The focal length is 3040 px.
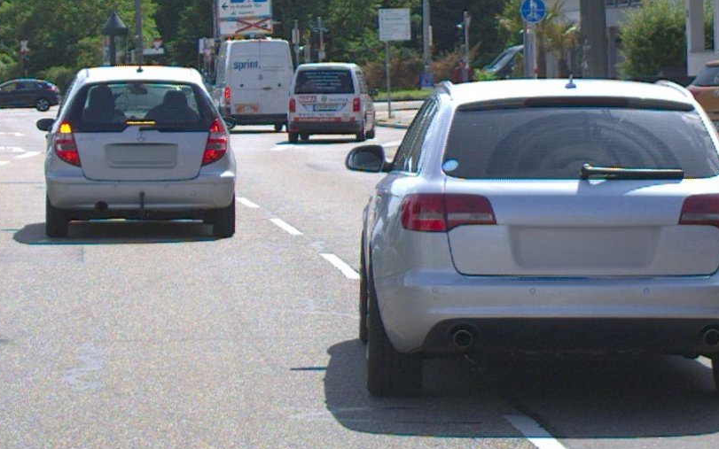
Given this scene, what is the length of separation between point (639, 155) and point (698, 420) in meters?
1.31

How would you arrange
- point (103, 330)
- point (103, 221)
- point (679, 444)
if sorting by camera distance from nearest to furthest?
point (679, 444), point (103, 330), point (103, 221)

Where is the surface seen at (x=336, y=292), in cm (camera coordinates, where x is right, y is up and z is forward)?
(-16, -45, 2017)

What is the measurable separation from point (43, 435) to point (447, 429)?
1709mm

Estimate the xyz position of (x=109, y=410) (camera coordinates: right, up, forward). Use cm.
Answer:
(-111, -83, 1355)

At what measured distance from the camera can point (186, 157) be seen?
88.5 feet

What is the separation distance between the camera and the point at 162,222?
2896 centimetres

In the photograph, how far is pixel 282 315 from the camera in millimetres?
18528

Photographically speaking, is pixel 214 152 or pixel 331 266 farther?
pixel 214 152

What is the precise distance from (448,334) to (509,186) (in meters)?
0.67

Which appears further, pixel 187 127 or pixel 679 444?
pixel 187 127

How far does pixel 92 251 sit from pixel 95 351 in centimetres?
843

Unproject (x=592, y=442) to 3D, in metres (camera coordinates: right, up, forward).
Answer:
(0.95, -0.88, 12.48)

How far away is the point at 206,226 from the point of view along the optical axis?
2805cm

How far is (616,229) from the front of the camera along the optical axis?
12.7 metres

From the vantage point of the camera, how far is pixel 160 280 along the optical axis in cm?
2142

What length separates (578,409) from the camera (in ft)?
44.8

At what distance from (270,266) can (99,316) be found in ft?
15.4

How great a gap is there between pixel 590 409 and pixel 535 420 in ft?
1.47

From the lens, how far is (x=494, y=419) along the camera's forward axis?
13372 mm

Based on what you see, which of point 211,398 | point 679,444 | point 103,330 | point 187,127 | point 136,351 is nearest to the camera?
point 679,444

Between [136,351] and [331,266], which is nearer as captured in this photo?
[136,351]

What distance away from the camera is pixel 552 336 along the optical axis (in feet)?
41.5
